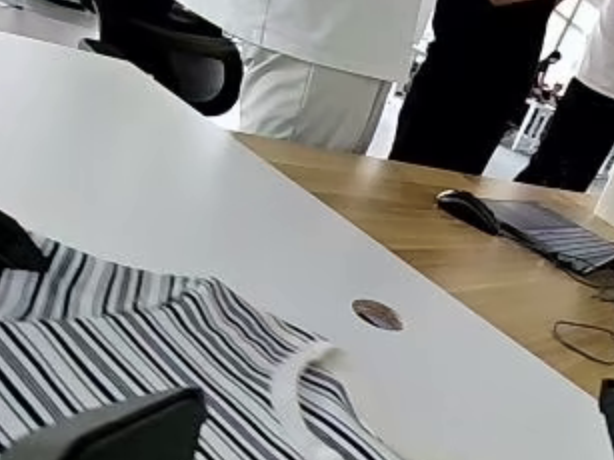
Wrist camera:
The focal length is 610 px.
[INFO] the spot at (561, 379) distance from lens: 45.1 cm
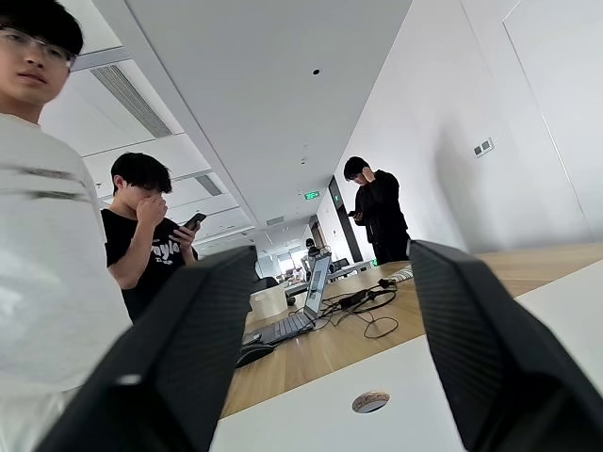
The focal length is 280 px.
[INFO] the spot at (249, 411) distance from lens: 44.4 cm
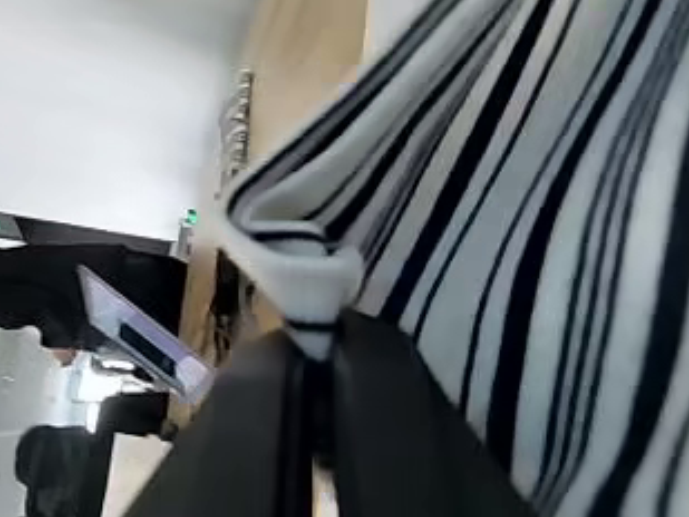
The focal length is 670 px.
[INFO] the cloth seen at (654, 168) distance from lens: 11.3 cm
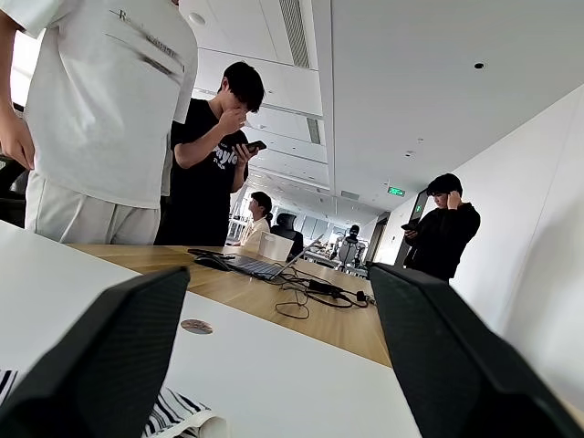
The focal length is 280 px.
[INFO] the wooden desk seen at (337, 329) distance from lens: 61.0 cm
